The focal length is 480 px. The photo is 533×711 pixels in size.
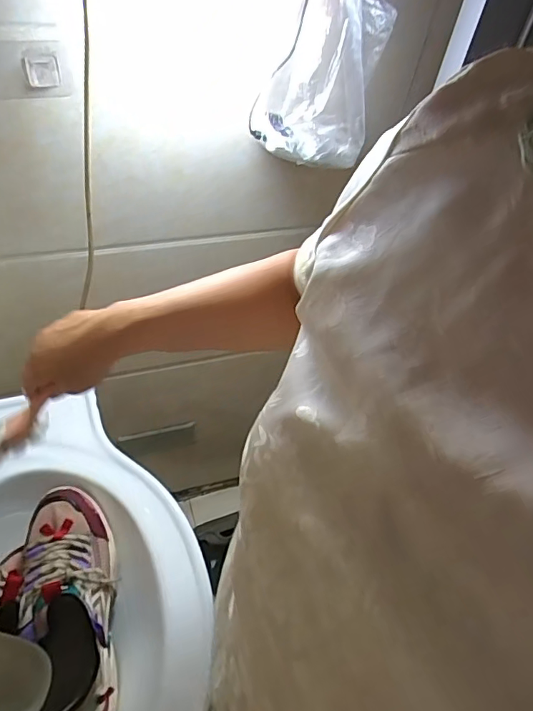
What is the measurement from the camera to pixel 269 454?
0.810 feet

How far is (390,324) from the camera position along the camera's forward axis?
20.5 centimetres

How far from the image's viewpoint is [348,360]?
0.208 m

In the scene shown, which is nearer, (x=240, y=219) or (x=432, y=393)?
(x=432, y=393)

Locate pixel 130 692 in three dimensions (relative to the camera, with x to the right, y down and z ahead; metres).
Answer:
(-0.134, 0.327, 0.506)

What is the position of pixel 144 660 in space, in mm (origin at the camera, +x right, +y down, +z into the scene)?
(-128, 312, 530)

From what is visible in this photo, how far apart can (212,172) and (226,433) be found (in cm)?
65.1

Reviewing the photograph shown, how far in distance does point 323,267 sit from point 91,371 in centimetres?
25.5

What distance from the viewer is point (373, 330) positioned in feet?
0.680

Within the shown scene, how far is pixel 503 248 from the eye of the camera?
0.177m

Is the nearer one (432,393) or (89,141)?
(432,393)

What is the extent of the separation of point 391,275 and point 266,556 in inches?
5.77

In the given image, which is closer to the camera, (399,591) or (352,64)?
(399,591)

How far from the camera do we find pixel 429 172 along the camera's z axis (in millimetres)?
201

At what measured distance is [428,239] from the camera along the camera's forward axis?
0.200 m

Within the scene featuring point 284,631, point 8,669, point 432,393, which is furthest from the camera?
point 8,669

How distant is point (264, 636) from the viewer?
0.848ft

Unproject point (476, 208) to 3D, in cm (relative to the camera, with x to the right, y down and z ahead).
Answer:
(8.0, -5.7, 18.5)

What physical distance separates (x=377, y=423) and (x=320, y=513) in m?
0.054

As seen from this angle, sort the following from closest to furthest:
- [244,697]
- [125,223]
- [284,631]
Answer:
1. [284,631]
2. [244,697]
3. [125,223]

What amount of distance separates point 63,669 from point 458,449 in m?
0.446

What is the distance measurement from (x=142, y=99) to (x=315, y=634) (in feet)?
1.830

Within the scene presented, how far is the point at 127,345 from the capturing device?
0.400 meters
